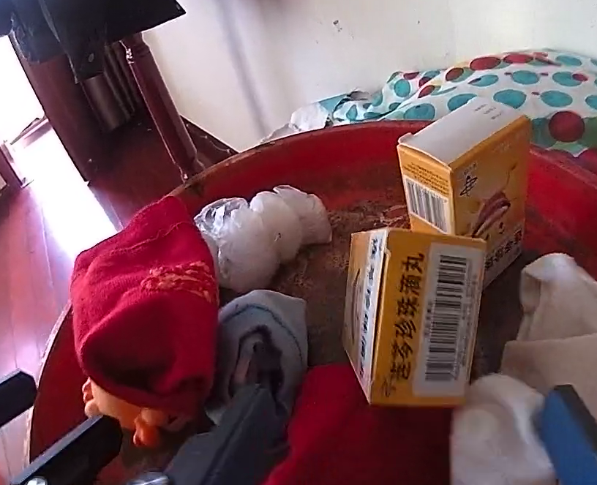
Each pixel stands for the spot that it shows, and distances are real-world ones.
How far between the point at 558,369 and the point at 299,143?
21.7 centimetres

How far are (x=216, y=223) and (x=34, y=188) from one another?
2603 mm

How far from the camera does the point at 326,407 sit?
5.72 inches

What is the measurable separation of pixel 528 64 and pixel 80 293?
1.174ft

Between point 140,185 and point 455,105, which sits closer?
point 455,105

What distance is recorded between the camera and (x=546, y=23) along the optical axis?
346 mm

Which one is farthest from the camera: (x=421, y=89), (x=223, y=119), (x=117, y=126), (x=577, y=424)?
(x=117, y=126)

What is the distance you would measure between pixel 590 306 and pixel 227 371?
0.13 meters

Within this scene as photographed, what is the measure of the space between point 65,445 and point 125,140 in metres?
2.32

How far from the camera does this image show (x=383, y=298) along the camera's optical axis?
12.0 cm

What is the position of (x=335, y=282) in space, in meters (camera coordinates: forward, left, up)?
(0.246, -0.020, -0.022)

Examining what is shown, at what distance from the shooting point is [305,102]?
867 mm

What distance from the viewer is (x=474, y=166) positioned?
0.16 metres

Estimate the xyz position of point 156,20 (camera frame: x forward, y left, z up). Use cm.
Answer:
(76.6, 29.5, 42.1)

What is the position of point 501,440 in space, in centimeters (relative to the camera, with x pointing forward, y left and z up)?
(10.6, -5.4, -5.5)

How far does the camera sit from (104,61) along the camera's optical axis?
2.215ft

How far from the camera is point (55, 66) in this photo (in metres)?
1.81

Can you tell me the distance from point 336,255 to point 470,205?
107 mm

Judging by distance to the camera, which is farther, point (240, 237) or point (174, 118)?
point (174, 118)

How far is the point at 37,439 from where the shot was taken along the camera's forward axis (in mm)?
187

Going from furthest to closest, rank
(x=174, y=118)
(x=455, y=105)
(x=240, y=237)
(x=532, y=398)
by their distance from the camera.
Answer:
(x=174, y=118), (x=455, y=105), (x=240, y=237), (x=532, y=398)

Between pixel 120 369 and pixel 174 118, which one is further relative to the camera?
pixel 174 118

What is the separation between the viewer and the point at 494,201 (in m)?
0.17
